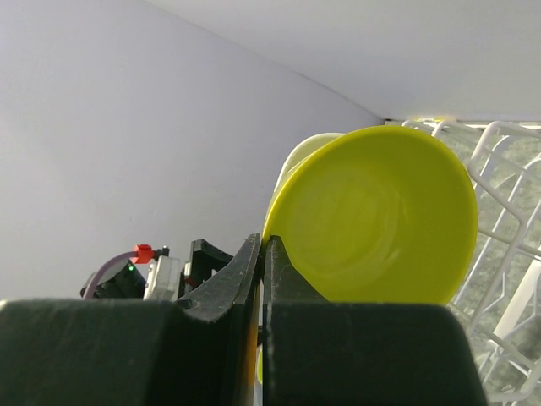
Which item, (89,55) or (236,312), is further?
(89,55)

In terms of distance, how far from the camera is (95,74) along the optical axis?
689 mm

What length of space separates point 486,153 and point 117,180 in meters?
0.707

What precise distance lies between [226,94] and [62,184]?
411 millimetres

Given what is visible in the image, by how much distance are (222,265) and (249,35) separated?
0.435 m

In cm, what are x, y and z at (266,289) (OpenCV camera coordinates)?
(-0.3, 2.3, 8.8)

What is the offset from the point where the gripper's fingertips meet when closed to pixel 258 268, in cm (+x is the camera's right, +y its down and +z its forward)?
(0.0, 0.2, -4.7)

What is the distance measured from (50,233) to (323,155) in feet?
2.646

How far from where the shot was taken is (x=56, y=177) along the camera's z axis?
0.719m

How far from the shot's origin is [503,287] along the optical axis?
36.0 cm

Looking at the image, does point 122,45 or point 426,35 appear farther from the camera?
point 122,45

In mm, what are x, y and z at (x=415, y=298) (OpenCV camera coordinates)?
(72, 50, 171)

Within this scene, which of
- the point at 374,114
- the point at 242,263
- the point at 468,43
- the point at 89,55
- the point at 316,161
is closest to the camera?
the point at 242,263

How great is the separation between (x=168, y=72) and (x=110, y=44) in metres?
0.125

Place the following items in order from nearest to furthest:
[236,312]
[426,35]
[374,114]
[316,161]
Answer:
[236,312] → [316,161] → [426,35] → [374,114]

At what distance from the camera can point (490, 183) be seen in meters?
0.429

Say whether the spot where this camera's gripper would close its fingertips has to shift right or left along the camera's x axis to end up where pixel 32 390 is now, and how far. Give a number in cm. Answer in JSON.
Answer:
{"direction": "left", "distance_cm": 1.6}

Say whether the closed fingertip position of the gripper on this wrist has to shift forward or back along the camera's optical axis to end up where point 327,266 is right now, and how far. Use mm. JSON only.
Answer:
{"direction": "forward", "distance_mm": 36}

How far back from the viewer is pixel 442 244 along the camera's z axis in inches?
6.60

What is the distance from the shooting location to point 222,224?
31.74 inches

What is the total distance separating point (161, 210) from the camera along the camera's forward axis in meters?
0.774

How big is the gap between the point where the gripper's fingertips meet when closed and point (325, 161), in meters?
0.047

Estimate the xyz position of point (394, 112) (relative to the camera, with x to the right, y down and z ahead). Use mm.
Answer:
(249, -187, 704)

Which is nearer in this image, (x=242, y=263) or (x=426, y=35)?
(x=242, y=263)

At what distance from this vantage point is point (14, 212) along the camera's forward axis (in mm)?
720

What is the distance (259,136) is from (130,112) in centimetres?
28.7

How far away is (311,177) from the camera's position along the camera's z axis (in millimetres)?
165
